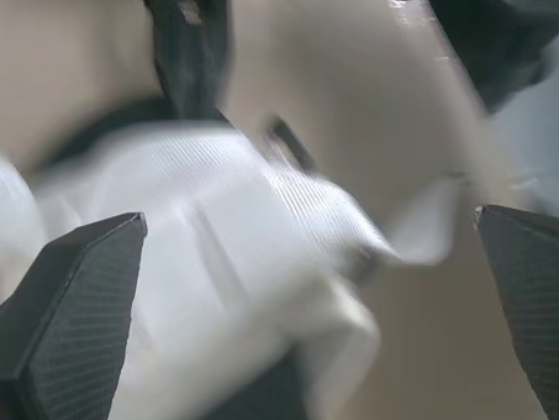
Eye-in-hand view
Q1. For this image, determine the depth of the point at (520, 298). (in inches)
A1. approx. 3.4 inches

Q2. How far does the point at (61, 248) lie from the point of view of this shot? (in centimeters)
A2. approx. 7.4 centimeters

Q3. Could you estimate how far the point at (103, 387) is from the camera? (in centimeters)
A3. approx. 7.7 centimeters

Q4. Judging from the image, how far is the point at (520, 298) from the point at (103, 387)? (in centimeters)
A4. approx. 7.4 centimeters

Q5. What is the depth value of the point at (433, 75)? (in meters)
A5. approx. 0.352 meters

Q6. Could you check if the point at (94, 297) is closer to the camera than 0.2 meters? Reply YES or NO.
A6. YES

